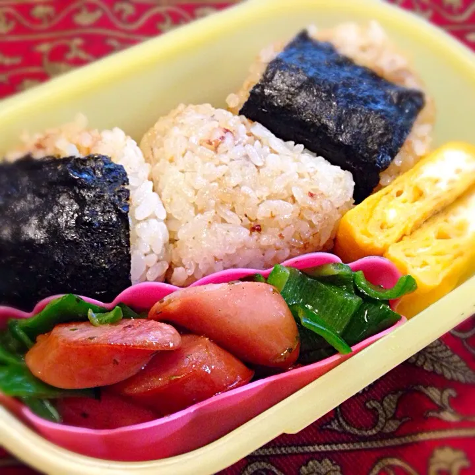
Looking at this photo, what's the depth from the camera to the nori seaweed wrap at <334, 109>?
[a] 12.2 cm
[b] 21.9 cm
b
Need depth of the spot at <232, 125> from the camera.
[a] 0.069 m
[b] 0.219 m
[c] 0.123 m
b
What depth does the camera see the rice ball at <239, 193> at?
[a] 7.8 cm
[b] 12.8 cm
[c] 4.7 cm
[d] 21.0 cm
d
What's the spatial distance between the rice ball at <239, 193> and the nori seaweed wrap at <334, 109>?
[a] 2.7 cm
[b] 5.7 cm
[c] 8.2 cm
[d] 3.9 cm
d
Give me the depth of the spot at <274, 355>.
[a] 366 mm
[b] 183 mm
b
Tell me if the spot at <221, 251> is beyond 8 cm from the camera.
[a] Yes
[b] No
a
